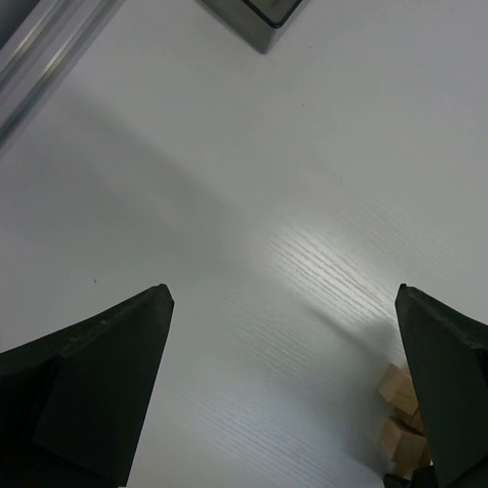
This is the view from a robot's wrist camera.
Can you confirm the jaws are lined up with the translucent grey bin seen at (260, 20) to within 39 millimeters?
yes

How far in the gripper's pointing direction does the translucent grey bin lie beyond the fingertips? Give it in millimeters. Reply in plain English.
The translucent grey bin is 218 millimeters ahead.

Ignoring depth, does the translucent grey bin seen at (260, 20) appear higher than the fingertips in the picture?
Yes.

